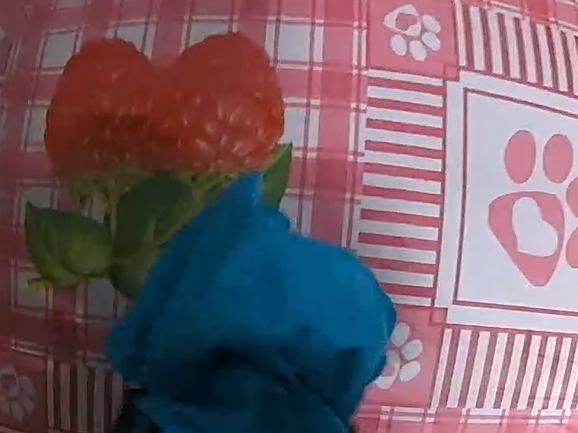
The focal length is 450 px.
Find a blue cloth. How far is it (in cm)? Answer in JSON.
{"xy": [251, 340], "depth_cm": 9.9}
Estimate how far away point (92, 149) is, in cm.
12.9
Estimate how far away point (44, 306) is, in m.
0.14
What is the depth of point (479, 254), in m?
0.12
